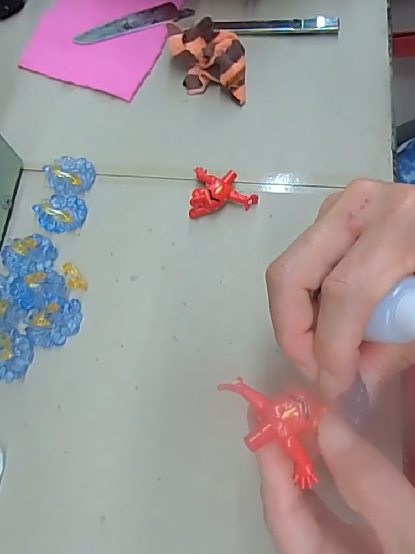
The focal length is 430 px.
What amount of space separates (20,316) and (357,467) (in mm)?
229

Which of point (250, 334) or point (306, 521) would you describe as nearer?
point (306, 521)

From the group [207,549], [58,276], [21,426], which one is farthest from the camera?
[58,276]

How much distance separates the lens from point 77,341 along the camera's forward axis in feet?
0.94

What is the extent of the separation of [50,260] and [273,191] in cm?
16.8

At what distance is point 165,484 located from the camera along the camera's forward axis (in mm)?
251

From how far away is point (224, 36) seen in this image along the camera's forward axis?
337 millimetres

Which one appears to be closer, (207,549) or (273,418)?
(273,418)

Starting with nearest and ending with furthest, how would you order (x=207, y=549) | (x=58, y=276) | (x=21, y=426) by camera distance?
(x=207, y=549)
(x=21, y=426)
(x=58, y=276)

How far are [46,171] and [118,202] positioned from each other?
0.200 ft

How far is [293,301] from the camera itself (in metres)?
0.17

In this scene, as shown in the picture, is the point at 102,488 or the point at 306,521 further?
the point at 102,488

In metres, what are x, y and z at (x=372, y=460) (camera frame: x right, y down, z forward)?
(0.059, 0.065, 0.153)

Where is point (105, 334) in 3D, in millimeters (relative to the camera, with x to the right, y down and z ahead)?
(-67, 38, 286)

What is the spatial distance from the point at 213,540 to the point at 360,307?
6.48 inches

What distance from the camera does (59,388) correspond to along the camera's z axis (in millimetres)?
274

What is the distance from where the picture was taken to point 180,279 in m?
0.29

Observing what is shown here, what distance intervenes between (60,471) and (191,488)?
0.261 feet

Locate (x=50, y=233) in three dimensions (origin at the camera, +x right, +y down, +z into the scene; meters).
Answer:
(-0.114, -0.032, 0.314)

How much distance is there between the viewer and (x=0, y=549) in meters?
0.25

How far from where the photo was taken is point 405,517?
0.14 m

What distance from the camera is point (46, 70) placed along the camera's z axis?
36.7cm

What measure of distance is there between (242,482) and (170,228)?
0.17 meters
